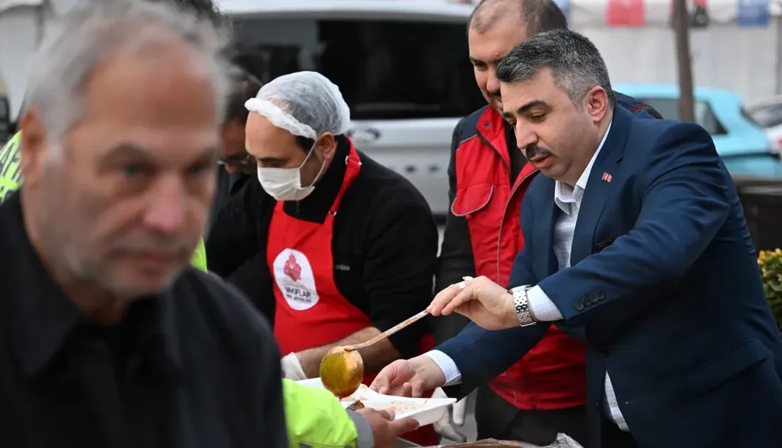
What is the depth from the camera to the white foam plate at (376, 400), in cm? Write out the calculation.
Opposite edges: (296, 381), (449, 405)
Physical size across the line of sight ≈ 37.7 cm
Apparent size = √((449 - 296)² + (405 - 381)²) = 155 px
Focal length ≈ 1060 px
Distance from the camera = focal length · physical size / apparent size = 1060 · 37.7 / 155 = 257.8 cm
